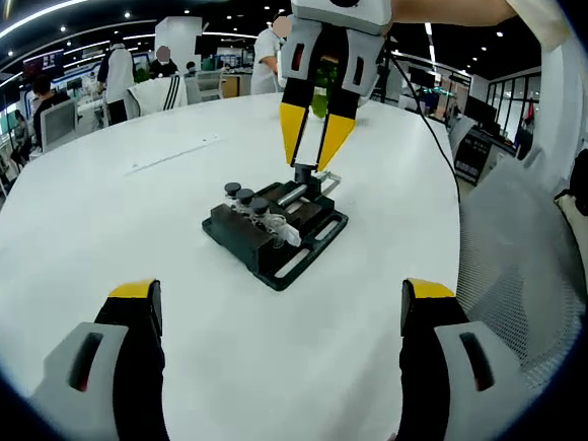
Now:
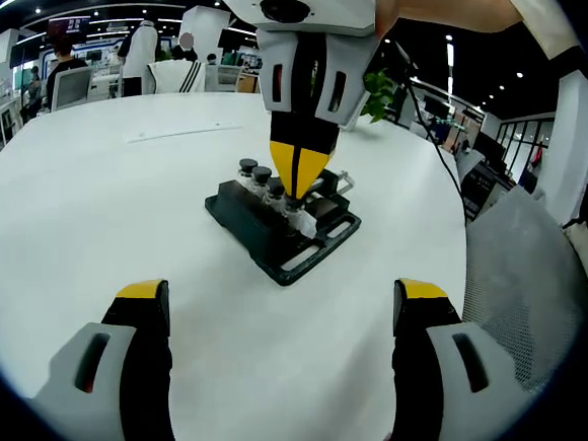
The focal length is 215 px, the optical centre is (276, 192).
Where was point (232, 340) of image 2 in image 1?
[240, 344]
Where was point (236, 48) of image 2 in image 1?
[214, 51]
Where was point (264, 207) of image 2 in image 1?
[251, 225]
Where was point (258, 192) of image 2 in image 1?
[244, 212]
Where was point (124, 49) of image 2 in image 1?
[102, 73]
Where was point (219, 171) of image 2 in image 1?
[211, 191]
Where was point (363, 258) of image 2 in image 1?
[352, 254]
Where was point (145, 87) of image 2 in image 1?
[129, 112]
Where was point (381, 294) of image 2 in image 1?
[375, 289]
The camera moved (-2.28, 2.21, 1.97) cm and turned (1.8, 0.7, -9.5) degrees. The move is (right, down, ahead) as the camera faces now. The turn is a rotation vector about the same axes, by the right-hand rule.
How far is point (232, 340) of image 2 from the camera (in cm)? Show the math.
Match in image 1: (240, 344)
Lens distortion: too large to triangulate
Depth by eye ≈ 12.3 cm
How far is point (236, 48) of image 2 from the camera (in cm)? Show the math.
Match in image 1: (214, 51)
Lens distortion: too large to triangulate
Depth by eye ≈ 310.4 cm
